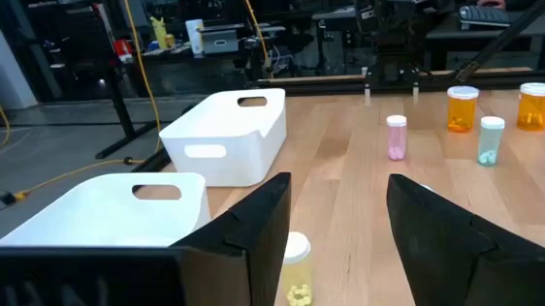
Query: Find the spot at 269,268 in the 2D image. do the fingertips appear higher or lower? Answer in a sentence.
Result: The fingertips are higher in the 2D image.
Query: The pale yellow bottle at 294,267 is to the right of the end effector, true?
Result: no
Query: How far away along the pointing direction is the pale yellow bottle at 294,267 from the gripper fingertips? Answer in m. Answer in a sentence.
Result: Only counting the approach direction, the pale yellow bottle at 294,267 is forward of the fingertip plane by 0.096 m.
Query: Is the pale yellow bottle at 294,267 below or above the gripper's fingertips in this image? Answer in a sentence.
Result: The pale yellow bottle at 294,267 appears below the gripper's fingertips in the image.
